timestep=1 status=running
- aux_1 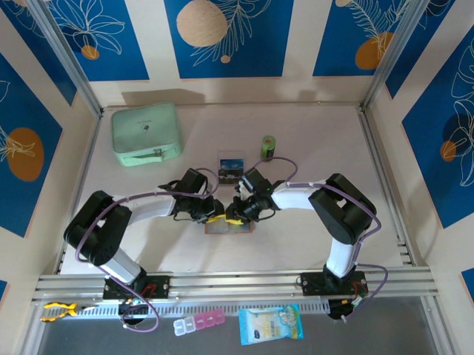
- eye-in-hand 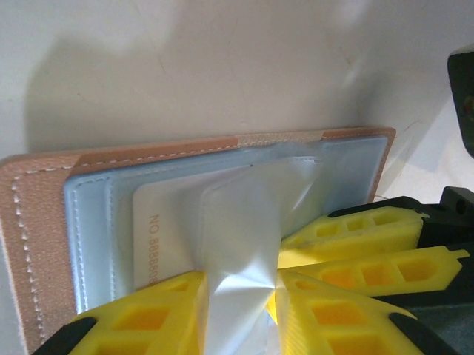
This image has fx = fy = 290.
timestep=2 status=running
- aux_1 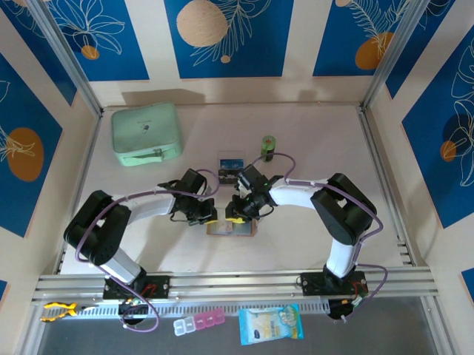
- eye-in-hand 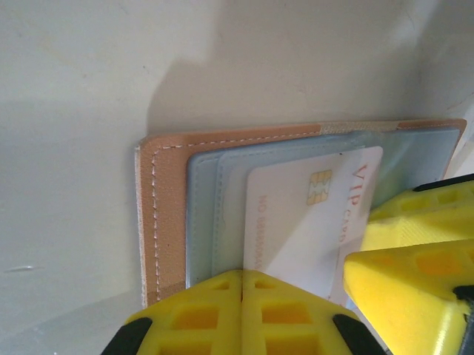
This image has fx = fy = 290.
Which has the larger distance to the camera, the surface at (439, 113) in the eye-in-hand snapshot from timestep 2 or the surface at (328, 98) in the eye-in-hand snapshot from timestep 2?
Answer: the surface at (439, 113) in the eye-in-hand snapshot from timestep 2
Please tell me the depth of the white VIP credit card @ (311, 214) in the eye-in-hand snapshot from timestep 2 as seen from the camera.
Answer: around 9.9 cm
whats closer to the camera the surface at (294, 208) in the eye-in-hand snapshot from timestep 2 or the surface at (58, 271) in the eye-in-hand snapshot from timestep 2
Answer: the surface at (58, 271) in the eye-in-hand snapshot from timestep 2
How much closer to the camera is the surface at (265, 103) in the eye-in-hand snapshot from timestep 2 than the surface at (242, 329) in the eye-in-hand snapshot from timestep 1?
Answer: 4.3 cm
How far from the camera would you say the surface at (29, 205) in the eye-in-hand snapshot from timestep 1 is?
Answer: around 6.1 cm
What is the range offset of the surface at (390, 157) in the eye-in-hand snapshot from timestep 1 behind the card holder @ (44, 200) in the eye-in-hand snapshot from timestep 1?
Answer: around 10.3 cm
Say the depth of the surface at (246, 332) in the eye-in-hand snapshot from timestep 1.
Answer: around 12.5 cm
